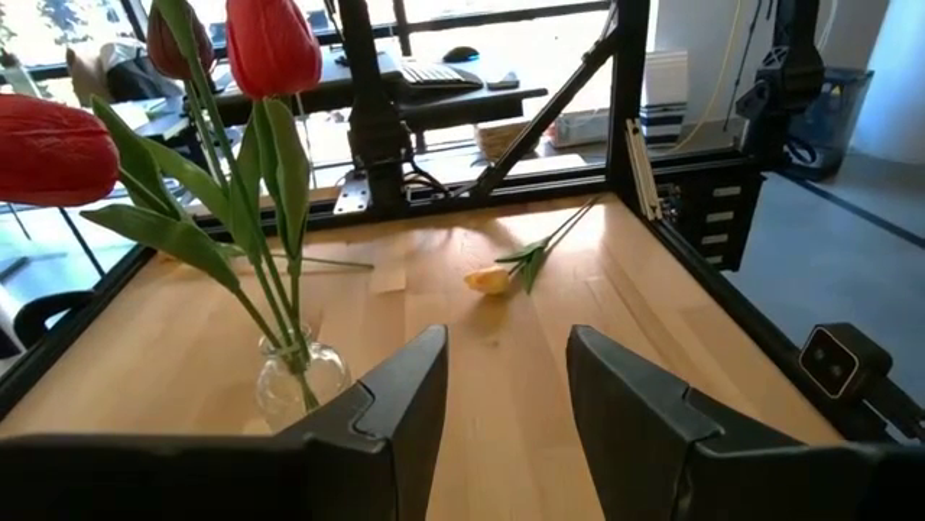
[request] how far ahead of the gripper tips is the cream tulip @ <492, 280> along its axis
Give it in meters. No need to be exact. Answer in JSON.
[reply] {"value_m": 0.40}
